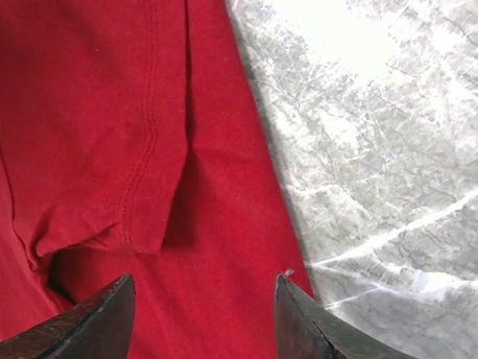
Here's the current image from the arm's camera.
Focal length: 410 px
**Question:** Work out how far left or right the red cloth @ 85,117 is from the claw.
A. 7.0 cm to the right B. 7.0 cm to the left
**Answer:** B

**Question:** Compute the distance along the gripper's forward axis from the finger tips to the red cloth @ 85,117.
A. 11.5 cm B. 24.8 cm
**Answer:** A

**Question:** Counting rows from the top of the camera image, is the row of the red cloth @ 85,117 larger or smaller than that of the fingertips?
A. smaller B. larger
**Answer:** A

